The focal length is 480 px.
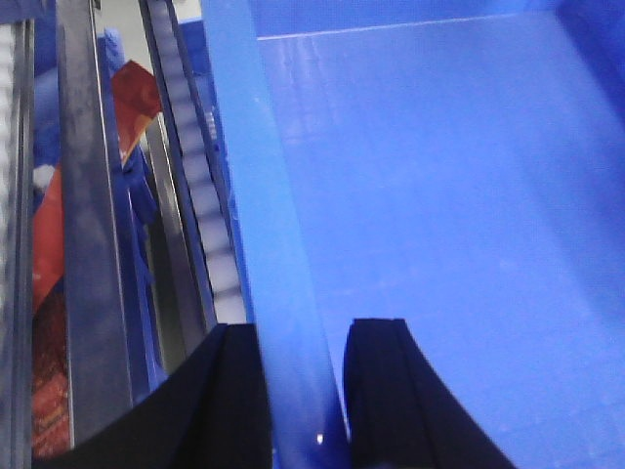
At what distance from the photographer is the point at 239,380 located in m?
0.091

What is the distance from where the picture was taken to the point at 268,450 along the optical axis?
0.278ft

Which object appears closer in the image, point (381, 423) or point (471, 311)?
point (381, 423)

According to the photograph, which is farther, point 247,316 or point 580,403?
point 580,403

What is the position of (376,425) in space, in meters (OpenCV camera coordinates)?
(0.012, 0.033, 0.075)

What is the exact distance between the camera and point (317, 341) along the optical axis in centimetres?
11.2

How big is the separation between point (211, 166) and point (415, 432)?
403mm

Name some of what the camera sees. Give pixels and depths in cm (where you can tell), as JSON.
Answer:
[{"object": "roller rail", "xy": [195, 194], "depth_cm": 43.6}, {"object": "blue bin", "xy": [259, 175], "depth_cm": 13.8}, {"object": "red carton", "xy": [137, 93]}]

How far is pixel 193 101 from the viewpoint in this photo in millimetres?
503

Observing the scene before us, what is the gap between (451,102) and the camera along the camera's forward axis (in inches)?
12.86

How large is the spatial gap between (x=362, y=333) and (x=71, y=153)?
1.199 ft

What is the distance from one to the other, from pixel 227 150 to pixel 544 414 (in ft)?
0.758

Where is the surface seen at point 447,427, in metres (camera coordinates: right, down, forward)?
(0.022, 0.033, 0.074)

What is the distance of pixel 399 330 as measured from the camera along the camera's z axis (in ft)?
0.328

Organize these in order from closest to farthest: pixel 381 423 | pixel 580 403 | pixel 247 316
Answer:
pixel 381 423, pixel 247 316, pixel 580 403

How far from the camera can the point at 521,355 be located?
0.269 metres

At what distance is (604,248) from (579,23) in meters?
0.197

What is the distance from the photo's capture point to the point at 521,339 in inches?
10.71
